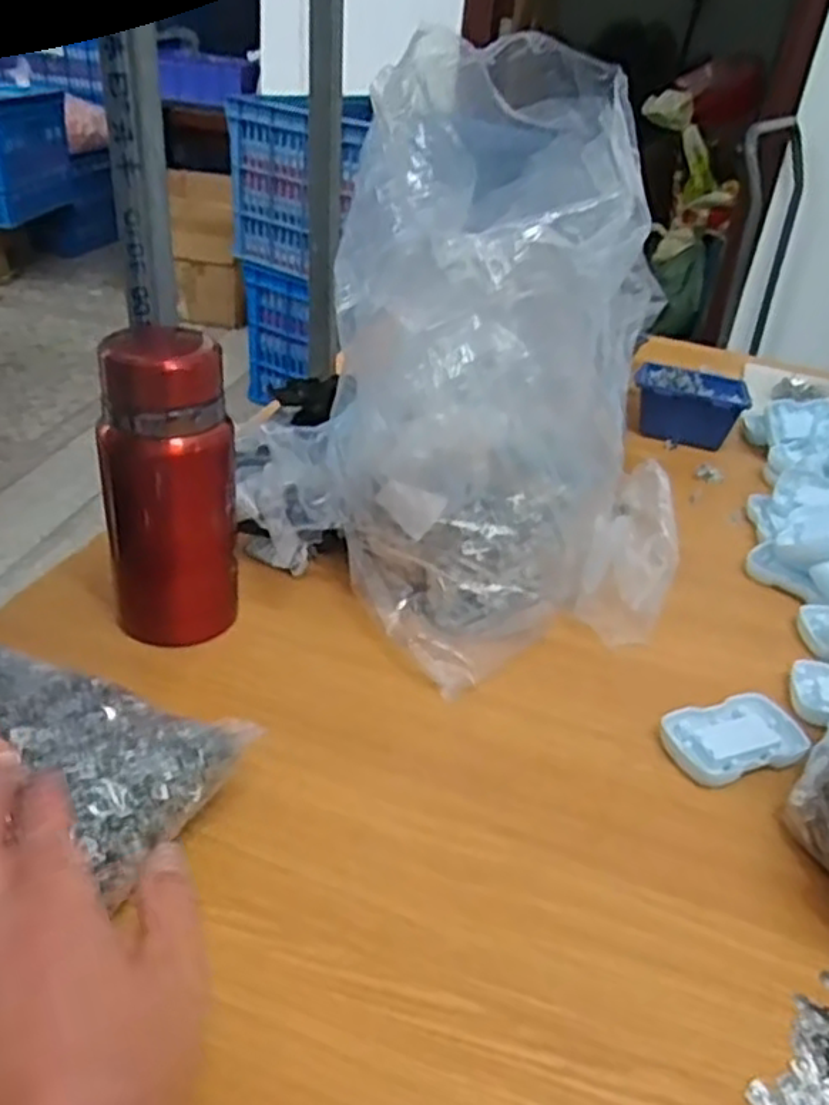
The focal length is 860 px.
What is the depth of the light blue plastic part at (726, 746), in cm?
55.1
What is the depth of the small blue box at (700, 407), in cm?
96.1
